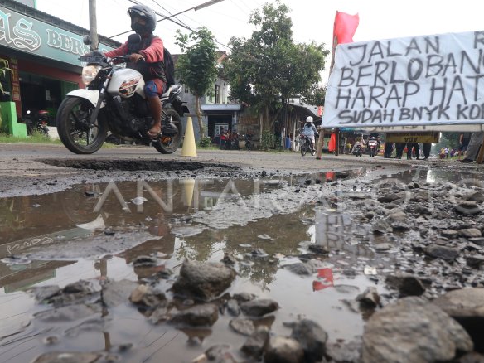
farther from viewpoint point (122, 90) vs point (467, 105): point (467, 105)
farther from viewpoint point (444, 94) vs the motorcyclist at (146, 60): point (444, 94)
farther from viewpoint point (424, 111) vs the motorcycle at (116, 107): point (424, 111)
